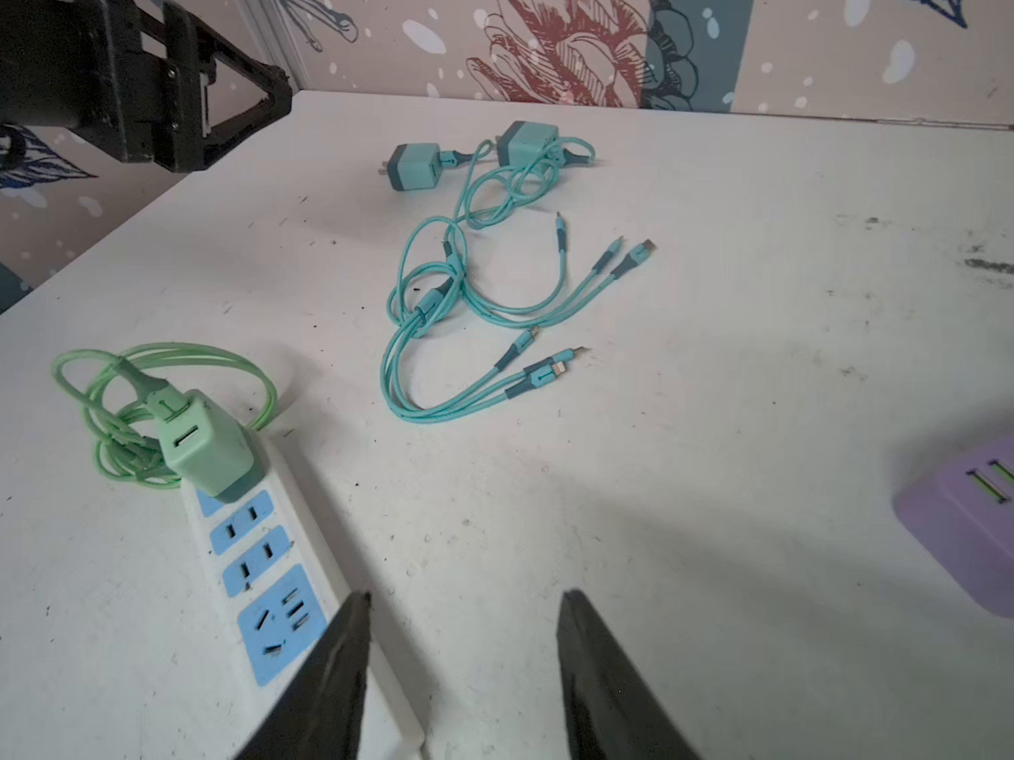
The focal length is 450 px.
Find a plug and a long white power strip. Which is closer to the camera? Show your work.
Plug: pixel (416, 162), depth: about 42.1 cm
Long white power strip: pixel (276, 577), depth: about 20.9 cm
Depths: 20.9 < 42.1
Closer to the camera: long white power strip
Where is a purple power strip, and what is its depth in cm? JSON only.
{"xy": [983, 505], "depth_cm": 16.4}
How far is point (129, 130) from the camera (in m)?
0.208
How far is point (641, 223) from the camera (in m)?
0.341
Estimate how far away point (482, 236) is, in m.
0.374
